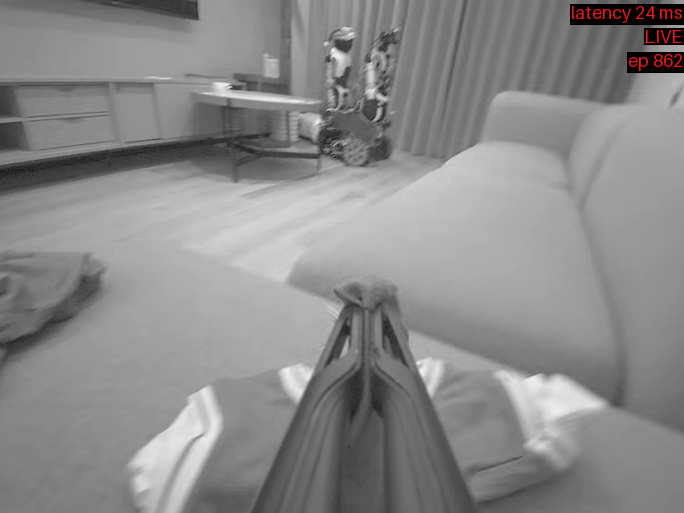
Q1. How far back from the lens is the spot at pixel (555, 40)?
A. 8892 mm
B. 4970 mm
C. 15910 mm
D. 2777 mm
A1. D

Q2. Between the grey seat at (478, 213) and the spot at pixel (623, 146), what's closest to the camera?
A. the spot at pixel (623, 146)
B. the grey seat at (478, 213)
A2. B

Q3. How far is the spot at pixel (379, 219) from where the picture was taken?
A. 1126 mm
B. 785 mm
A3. B

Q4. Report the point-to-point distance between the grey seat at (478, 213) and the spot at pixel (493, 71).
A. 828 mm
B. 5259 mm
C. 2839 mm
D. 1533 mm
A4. C

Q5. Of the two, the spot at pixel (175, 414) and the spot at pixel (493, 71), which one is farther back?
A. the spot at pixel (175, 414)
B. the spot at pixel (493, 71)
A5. B

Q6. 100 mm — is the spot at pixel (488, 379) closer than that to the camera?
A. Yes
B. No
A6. B

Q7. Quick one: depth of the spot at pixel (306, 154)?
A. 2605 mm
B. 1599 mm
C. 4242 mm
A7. A

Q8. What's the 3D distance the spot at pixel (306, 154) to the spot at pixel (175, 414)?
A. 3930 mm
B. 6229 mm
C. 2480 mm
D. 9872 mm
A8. C

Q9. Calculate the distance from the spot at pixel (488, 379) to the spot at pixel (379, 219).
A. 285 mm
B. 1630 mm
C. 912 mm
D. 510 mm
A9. D

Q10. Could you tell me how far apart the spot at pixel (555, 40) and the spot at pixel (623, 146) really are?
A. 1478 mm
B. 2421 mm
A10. B

